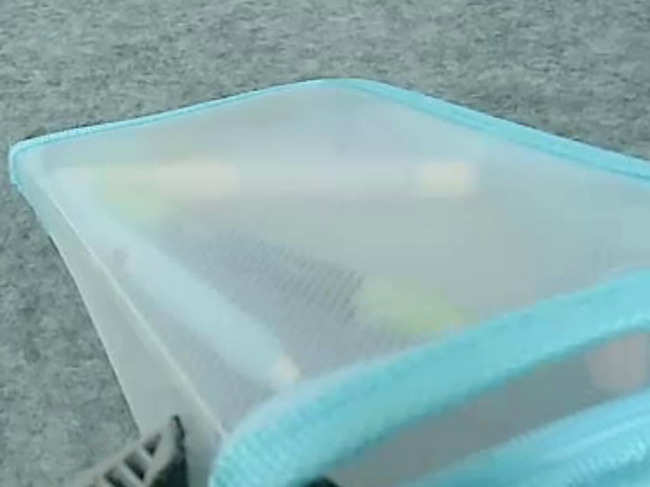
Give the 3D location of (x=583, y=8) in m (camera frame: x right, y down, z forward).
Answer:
(0.107, -0.097, 0.354)

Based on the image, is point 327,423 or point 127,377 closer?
point 327,423

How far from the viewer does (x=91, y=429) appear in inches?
7.96

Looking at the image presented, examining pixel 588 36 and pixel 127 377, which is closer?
pixel 127 377

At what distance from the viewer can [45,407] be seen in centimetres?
20.7

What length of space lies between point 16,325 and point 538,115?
0.198 metres

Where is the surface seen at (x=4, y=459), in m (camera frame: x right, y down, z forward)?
(-0.081, 0.055, 0.197)

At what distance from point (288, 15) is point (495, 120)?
122mm

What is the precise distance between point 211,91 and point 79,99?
0.168 feet

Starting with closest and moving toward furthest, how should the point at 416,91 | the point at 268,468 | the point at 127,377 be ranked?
the point at 268,468
the point at 127,377
the point at 416,91

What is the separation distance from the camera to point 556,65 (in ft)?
1.071

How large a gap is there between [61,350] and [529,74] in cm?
20.7

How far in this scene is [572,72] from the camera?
1.058 feet

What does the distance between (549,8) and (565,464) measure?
25.5cm

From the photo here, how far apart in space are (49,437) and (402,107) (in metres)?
0.164

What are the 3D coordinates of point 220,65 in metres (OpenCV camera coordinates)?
(-0.043, -0.072, 0.333)

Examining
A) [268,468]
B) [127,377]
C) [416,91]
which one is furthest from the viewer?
[416,91]

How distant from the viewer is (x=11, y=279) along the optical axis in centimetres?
23.8

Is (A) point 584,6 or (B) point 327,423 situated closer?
(B) point 327,423

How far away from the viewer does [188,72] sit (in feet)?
1.082

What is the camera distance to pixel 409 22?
0.354 meters

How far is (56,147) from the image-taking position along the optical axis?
10.92 inches

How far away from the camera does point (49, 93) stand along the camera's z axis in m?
0.315
